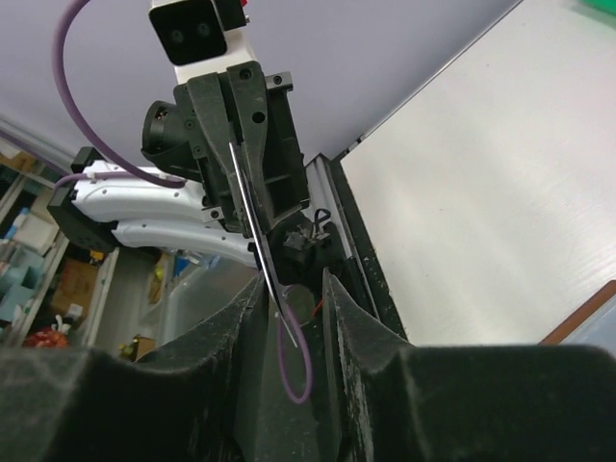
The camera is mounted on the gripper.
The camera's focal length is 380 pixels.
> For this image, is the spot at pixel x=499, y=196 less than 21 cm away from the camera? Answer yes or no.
No.
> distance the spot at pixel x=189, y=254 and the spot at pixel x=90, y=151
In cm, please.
44.6 cm.
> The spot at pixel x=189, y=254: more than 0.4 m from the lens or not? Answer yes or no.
Yes.
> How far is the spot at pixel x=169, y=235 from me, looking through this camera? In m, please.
0.477 m.
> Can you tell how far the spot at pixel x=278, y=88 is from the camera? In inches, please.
9.9 in.
